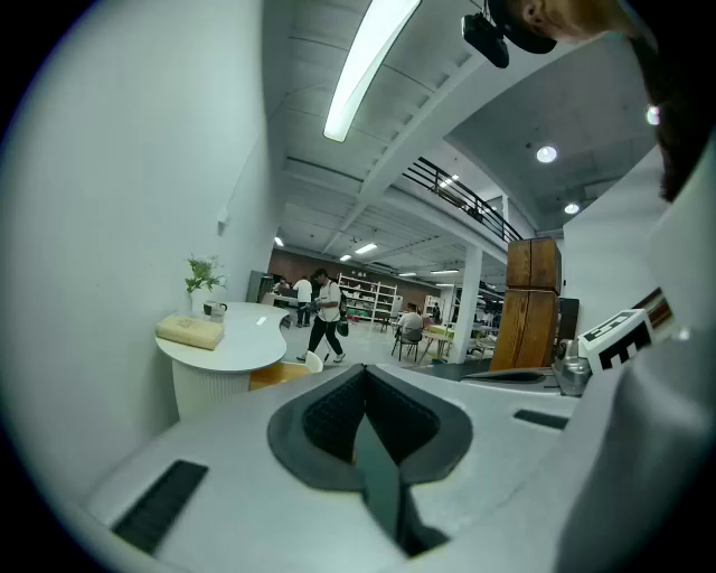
Depth of the drawer near x=279, y=375 from the viewer? [feet]
approx. 2.4 ft

Range to the point at x=251, y=148? [feet]
approx. 2.9 ft

Give the depth of the point at x=498, y=179 relative to the camera. [feet]
approx. 11.6 ft

Who's farther from the camera here, the point at x=360, y=165 or the point at x=479, y=216?
the point at x=479, y=216

